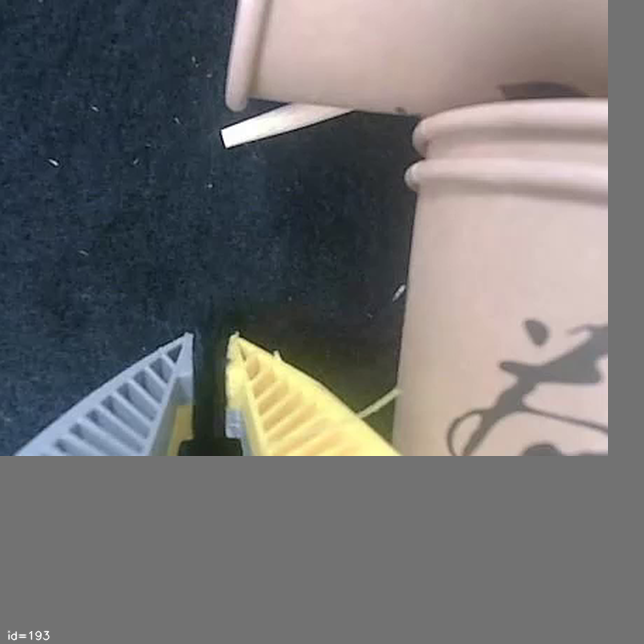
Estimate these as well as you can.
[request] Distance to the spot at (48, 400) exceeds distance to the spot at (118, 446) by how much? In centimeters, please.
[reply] 3.6
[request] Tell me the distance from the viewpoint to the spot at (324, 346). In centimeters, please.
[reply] 13.8
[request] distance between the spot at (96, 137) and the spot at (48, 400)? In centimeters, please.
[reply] 5.7
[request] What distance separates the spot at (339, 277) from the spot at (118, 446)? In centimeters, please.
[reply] 6.2
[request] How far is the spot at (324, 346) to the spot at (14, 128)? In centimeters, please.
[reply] 8.1
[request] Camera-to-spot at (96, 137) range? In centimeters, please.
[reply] 13.7
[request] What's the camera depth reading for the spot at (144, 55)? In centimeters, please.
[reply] 14.0
